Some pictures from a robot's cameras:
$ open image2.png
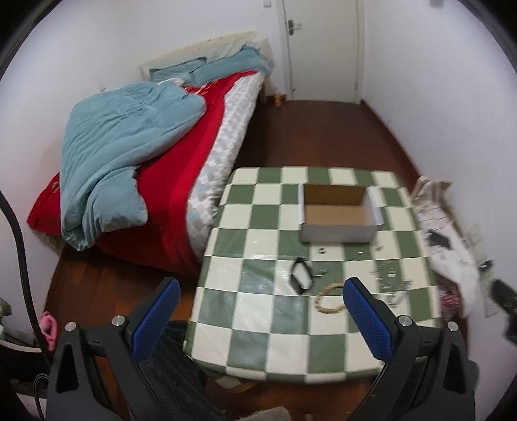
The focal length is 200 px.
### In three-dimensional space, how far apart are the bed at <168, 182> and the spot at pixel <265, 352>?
Estimated: 0.543 meters.

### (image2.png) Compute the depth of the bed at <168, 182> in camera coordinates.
The bed at <168, 182> sits about 0.573 meters away.

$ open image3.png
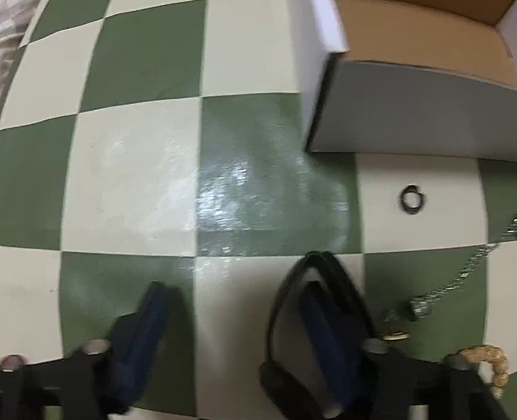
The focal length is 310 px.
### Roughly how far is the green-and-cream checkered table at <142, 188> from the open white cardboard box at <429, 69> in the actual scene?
The distance is about 0.131 meters.

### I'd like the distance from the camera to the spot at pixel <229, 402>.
0.121 meters.

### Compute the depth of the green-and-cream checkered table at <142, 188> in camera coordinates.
0.140 meters, roughly.

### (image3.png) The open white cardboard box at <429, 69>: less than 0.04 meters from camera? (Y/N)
N

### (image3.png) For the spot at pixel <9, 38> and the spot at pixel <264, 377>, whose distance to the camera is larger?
The spot at pixel <9, 38> is more distant.

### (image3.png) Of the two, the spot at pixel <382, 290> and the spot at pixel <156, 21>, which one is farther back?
The spot at pixel <156, 21> sits farther back.

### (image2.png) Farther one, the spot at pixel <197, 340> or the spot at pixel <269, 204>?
Looks like the spot at pixel <269, 204>.

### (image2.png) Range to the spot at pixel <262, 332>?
About 0.345 meters from the camera.

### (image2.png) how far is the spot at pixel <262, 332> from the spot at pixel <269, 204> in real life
Looks like 0.326 meters.

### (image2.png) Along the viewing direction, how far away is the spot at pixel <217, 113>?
0.875 meters from the camera.

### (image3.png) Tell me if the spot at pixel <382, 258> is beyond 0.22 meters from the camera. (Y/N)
N

